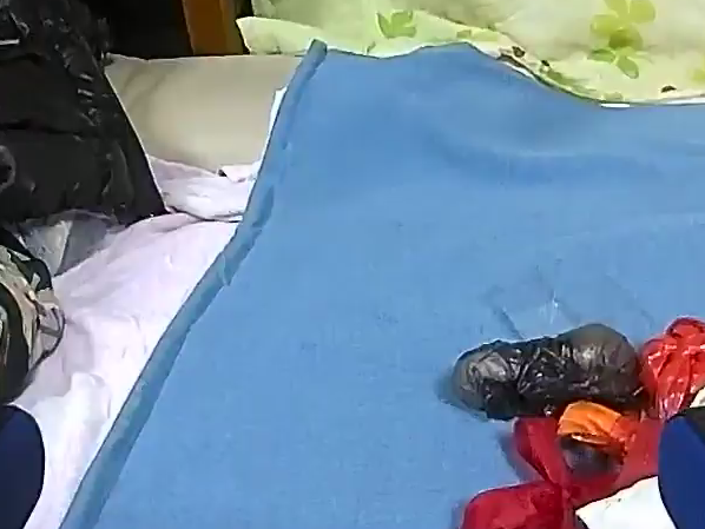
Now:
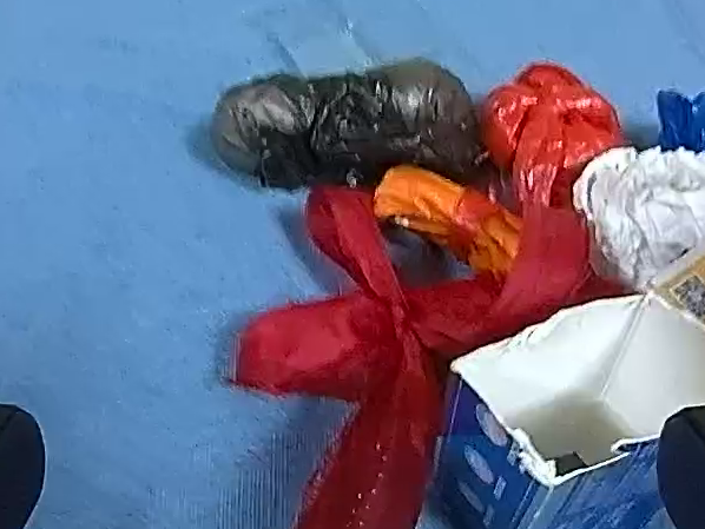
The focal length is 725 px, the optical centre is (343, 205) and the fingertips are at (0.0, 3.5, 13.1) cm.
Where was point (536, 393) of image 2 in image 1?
out of view
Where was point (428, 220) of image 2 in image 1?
[594, 436]
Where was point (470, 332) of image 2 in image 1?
[599, 497]
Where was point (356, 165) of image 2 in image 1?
[549, 402]
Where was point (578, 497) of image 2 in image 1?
out of view
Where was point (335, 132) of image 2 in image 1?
[533, 381]
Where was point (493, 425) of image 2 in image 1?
out of view
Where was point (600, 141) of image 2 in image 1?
out of view
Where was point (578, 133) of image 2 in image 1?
[703, 368]
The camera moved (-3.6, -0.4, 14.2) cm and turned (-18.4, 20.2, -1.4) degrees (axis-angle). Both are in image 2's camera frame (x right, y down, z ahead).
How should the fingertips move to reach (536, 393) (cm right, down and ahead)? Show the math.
Match in image 1: out of view, so can't triangulate
Depth ≈ 17.2 cm
Right of the camera ≈ 4.8 cm
Down from the camera ≈ 4.7 cm
Offset = (right, down, depth) − fingertips = (4.8, 4.7, 17.2) − (0.0, 3.5, 13.1) = (4.8, 1.2, 4.1) cm
Between the fingers? no
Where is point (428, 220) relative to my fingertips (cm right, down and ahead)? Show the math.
Match in image 1: (594, 436)
Lens distortion: too large to triangulate
Depth ≈ 27.5 cm
Right of the camera = (x − centre x) × depth / focal length = (428 − 343) × 27.5 / 725 = 3.2 cm
Down from the camera = (y − centre y) × depth / focal length = (220 − 205) × 27.5 / 725 = 0.6 cm
Offset = (right, down, depth) − fingertips = (3.2, 0.6, 27.5) − (0.0, 3.5, 13.1) = (3.2, -2.9, 14.4) cm
Between the fingers? no
